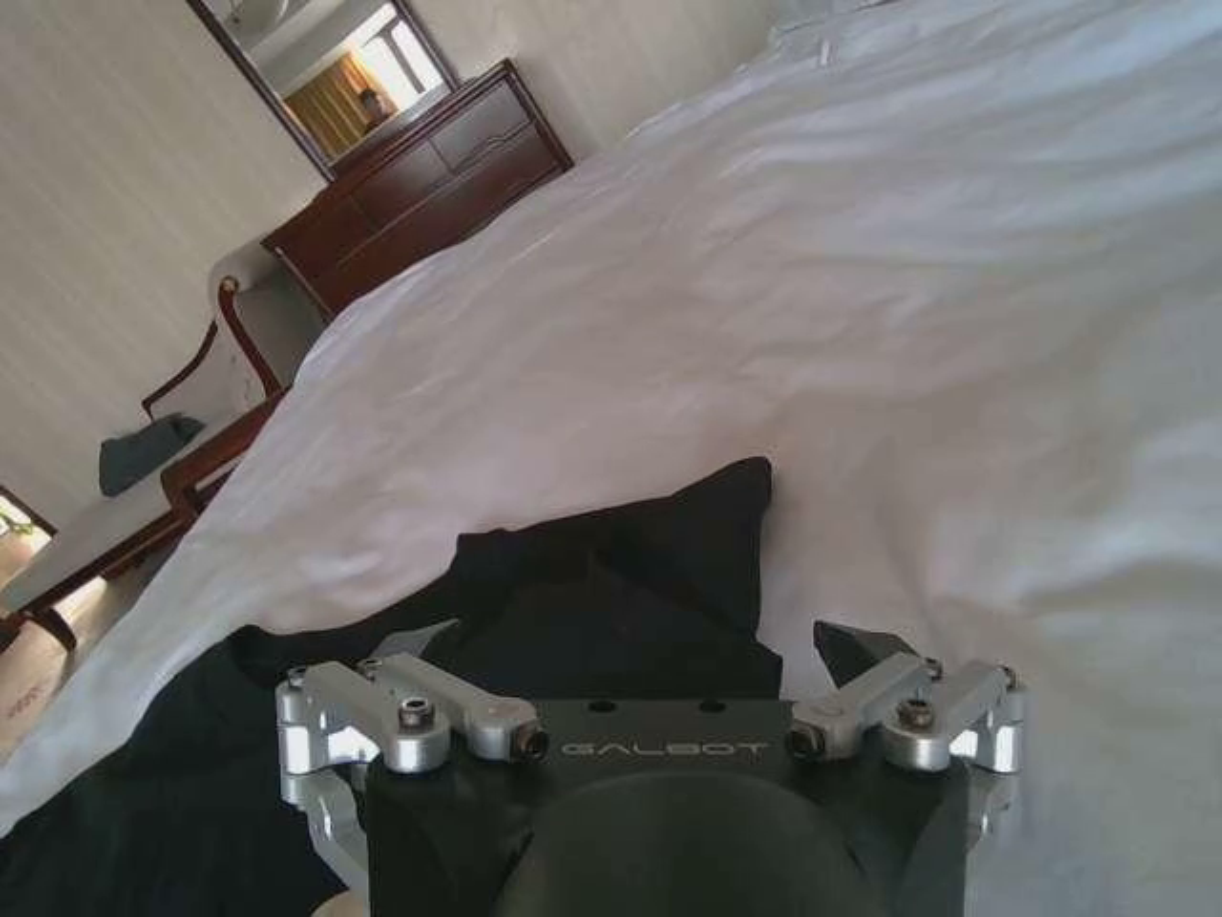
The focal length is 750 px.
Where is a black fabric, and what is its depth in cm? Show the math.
Position in the image: (128, 457)
Opposite edges: (99, 475), (188, 416)
Span in the image = sqrt((188 - 99)^2 + (475 - 416)^2) = 107 px
True span ≈ 45.7 cm
Depth = focal length * true span / span in the image = 750 * 45.7 / 107 = 320.3 cm
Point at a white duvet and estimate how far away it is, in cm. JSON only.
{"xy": [909, 266], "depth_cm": 39.7}
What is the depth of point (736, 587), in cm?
29.1
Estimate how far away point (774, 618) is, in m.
0.273
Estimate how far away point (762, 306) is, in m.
0.459
